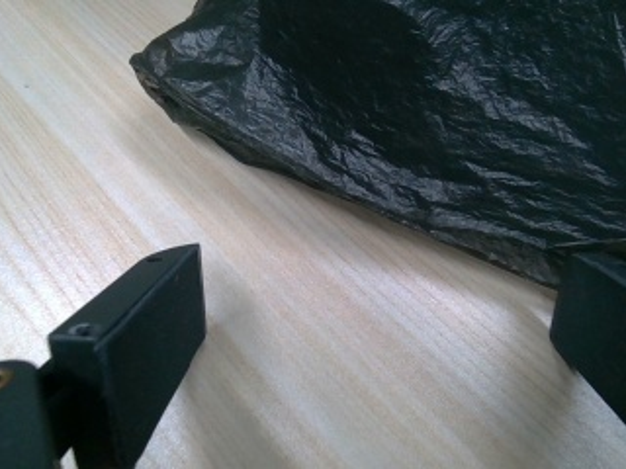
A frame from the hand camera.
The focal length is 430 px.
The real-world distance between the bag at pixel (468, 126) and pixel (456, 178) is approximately 1.4 cm.
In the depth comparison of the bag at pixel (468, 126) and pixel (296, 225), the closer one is the bag at pixel (468, 126).
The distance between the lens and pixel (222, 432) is 9.6 cm.
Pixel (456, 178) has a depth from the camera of 9.4 cm.
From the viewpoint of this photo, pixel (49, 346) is 5.9 cm away.
